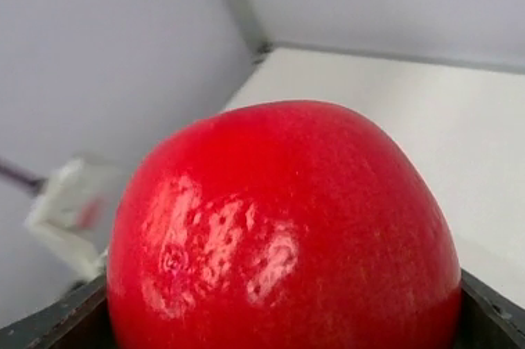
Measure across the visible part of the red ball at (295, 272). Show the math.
Physical size ≈ 7.2 cm
Opposite edges: (114, 332), (447, 222)
Size in pixels = √((447 - 114)² + (332 - 222)²) = 351 px
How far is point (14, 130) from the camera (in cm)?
71.8
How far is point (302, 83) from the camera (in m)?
0.904
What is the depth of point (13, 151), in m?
0.724
